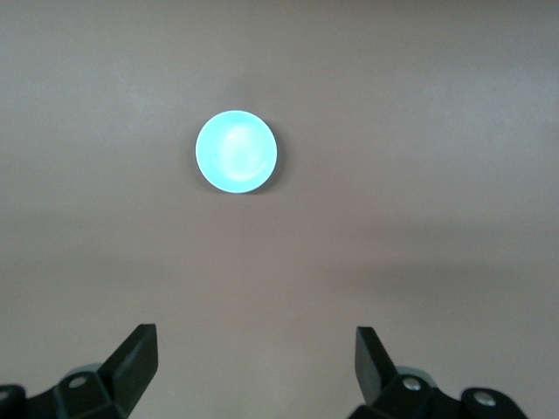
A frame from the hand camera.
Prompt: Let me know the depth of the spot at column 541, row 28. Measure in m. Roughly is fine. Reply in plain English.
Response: Close to 0.50 m.

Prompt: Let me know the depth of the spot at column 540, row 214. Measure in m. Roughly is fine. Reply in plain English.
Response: Close to 0.55 m.

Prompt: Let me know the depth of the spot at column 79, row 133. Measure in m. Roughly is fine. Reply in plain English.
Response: Close to 0.54 m.

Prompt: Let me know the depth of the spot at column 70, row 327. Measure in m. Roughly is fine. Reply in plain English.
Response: Close to 0.60 m.

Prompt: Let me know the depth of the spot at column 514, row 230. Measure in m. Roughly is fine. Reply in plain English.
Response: Close to 0.55 m.

